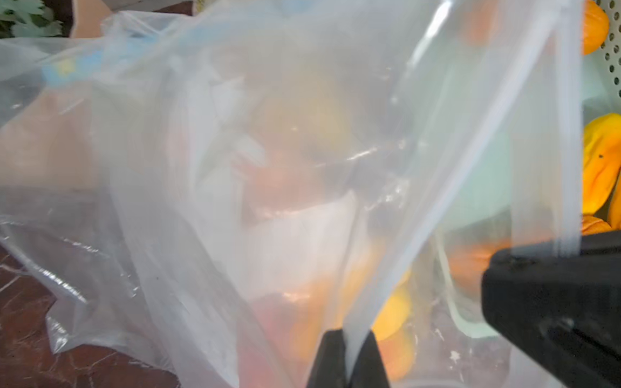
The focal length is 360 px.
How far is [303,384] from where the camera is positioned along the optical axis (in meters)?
0.20

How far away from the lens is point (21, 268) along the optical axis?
0.46 m

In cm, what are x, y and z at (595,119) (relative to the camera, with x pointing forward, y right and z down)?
(34.8, 30.3, -7.4)

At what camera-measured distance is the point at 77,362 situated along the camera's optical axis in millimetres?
429

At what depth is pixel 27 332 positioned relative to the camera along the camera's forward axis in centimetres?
44.3

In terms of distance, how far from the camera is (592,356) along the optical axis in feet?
0.27

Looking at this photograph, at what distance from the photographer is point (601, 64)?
0.38m

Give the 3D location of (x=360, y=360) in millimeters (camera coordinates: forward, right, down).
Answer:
(86, 12, 34)

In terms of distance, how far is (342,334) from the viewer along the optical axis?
96mm

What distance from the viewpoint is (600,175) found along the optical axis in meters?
0.33

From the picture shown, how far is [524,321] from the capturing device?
88 millimetres
